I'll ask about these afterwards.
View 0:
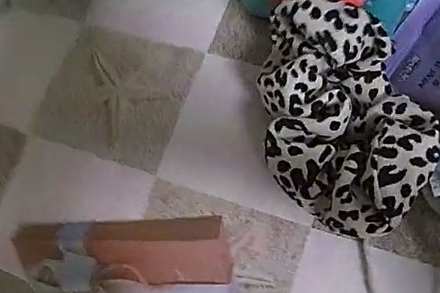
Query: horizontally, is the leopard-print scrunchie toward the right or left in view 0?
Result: right
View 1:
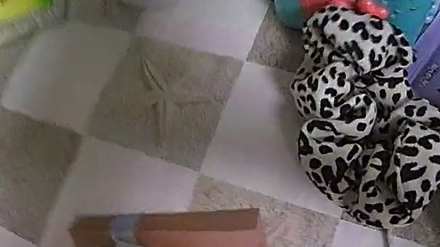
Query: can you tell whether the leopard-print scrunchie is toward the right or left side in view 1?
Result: right
